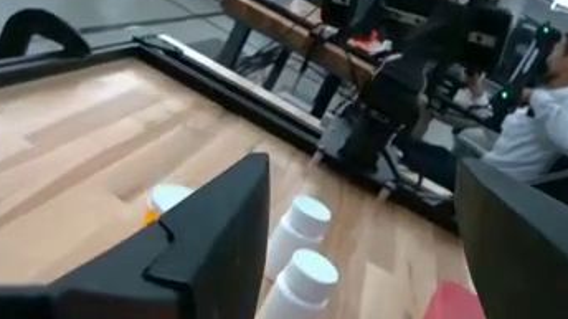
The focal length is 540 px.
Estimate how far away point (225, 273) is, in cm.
7.1
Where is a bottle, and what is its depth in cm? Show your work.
Pixel: (298, 296)
Edge pixels: (270, 292), (316, 318)
Size in the image = √((316 - 270)² + (318 - 292)²) = 53 px
True size ≈ 3.7 cm
Depth = focal length × true size / size in the image = 540 × 3.7 / 53 = 37.7 cm
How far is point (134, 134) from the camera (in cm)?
57.7
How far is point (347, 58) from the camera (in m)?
1.782
